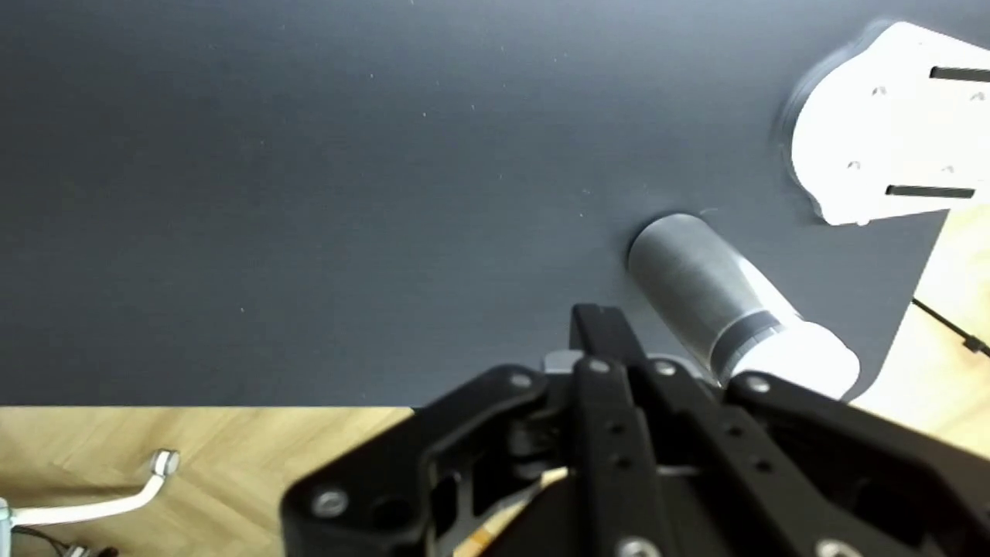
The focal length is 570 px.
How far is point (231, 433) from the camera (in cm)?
157.3
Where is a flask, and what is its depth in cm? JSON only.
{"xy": [688, 271], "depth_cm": 48.8}
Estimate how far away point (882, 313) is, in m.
0.662
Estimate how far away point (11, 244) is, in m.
0.533
